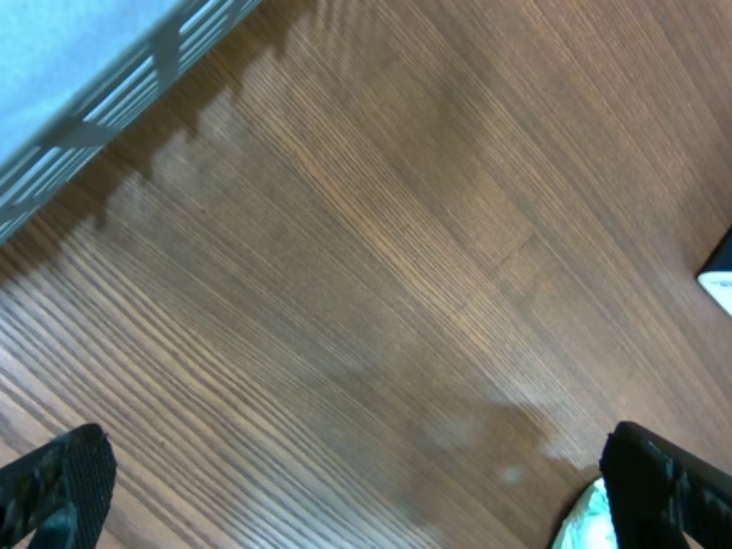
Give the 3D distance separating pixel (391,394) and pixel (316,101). 8.3 in.
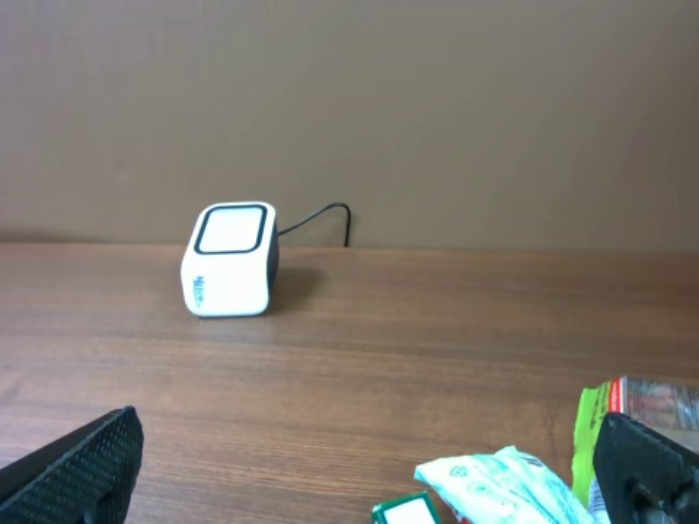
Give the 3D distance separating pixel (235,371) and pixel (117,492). 13.3 in.
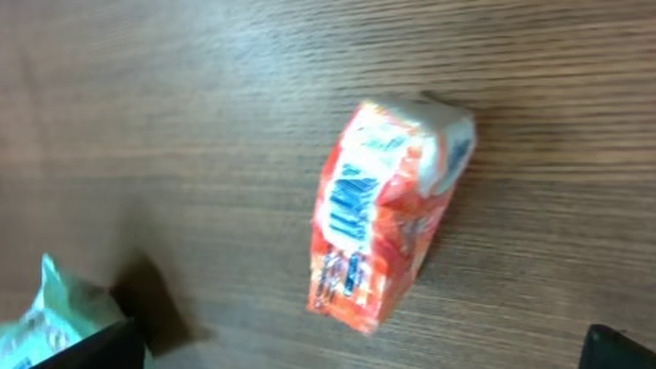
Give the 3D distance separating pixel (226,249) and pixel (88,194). 3.9 in.
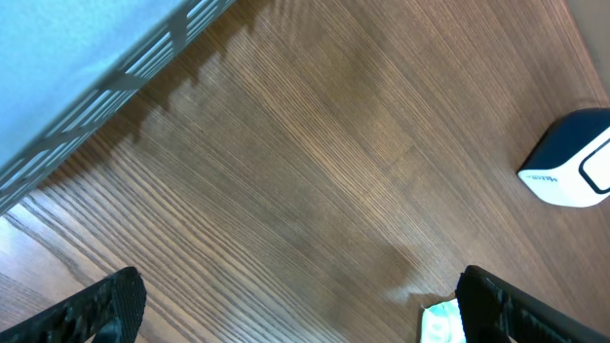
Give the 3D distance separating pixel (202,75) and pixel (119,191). 5.3 in.
